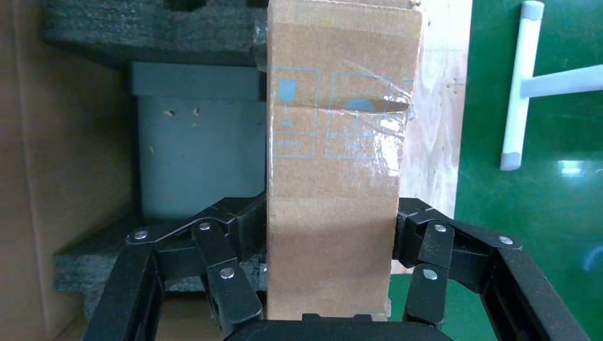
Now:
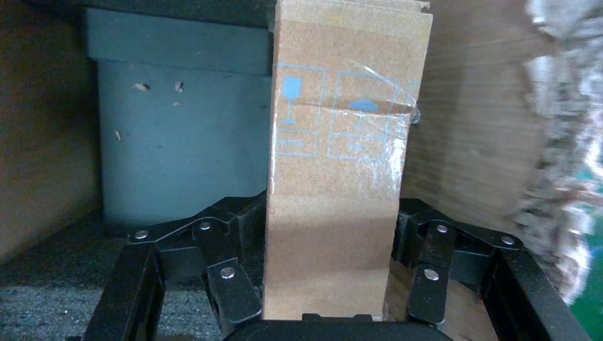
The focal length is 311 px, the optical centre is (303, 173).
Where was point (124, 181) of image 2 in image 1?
[156, 185]
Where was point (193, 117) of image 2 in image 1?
[207, 134]
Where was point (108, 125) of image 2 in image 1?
[144, 143]
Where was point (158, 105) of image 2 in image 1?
[181, 126]
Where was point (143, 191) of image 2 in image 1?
[170, 192]
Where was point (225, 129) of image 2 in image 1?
[231, 142]
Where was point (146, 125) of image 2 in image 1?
[172, 141]
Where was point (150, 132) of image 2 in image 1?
[175, 146]
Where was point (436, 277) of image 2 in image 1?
on the gripper
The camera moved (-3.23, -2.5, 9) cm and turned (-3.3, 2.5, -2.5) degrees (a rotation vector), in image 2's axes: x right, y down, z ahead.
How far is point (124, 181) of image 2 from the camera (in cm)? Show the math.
Match in image 1: (156, 185)
Lens distortion: small
With the camera's turn undone = (156, 185) rotated by (3.3, -2.5, 2.5) degrees = (139, 160)
Parallax in y = 160 - 181 = -21 px
Pixels from centre = 160 - 173 = -13 px
Depth = (focal length · move down - pixels from centre · move ahead) / parallax = (311 · (-2.5) - (-13) · 9) / (-21) = (-777.5 - (-117)) / (-21) = -660.5 / (-21) = 31.5 cm
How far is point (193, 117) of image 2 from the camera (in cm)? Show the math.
Match in image 1: (207, 134)
Lens distortion: small
With the camera's turn undone = (207, 134) rotated by (3.3, -2.5, 2.5) degrees = (193, 110)
Parallax in y = 110 - 117 = -7 px, too small to triangulate
Depth by eye ≈ 30.1 cm
